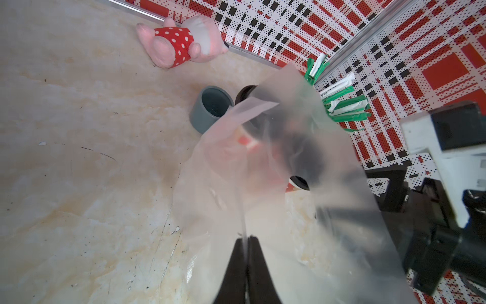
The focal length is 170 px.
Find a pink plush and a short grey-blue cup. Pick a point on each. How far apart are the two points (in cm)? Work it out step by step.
Pink plush: pixel (173, 44), depth ≈ 34.4 cm
Short grey-blue cup: pixel (213, 102), depth ≈ 37.9 cm
Offset in the image plane ≈ 12.6 cm
Depth offset = 37.9 - 34.4 = 3.5 cm
Distance = sqrt(offset in the image plane^2 + depth offset^2) = sqrt(12.6^2 + 3.5^2) = 13.1 cm
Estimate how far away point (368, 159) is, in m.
0.635
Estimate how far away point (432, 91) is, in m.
0.500
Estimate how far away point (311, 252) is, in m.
0.420
